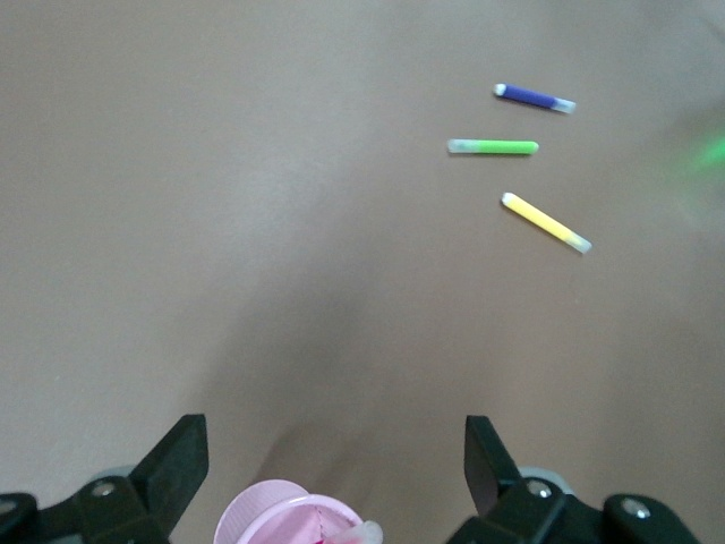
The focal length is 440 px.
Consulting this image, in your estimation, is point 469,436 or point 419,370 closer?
point 469,436

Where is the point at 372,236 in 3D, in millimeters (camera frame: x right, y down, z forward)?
(7, -40, 436)

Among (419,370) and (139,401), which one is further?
(419,370)

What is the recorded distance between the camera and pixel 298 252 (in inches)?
15.81

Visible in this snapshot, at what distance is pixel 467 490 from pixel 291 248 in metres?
0.272

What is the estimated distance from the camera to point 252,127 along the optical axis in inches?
16.53

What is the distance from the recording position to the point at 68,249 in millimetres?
330

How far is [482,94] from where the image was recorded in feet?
1.843

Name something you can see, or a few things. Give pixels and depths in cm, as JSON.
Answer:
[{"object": "purple marker", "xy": [534, 99], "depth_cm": 58.5}]

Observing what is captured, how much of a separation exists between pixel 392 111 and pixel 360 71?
0.189ft

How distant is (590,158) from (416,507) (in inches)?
20.19

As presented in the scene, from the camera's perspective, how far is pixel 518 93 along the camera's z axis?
0.572 meters

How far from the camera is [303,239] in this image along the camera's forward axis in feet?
1.335

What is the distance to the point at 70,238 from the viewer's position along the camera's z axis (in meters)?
0.333

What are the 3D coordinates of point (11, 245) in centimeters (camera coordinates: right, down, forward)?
(-25.8, -2.3, 31.7)

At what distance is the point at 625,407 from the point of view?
500 millimetres

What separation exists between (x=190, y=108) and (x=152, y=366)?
0.234 meters

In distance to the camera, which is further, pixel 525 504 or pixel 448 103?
pixel 448 103
